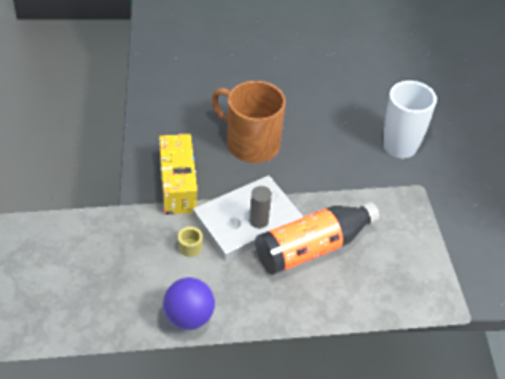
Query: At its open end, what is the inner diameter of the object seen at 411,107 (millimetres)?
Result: 61
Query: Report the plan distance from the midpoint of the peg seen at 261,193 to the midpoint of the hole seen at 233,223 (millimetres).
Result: 36
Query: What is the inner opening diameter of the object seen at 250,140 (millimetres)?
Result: 78
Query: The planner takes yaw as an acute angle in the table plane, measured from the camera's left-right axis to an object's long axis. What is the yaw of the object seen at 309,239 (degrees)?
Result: 28
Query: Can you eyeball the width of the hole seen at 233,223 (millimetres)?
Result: 21
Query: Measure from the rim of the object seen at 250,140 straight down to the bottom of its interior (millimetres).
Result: 89
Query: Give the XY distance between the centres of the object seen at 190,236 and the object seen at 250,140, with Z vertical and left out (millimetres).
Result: 225
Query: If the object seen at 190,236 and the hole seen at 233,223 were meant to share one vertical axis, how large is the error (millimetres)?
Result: 67
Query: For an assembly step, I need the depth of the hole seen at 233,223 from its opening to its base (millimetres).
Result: 17
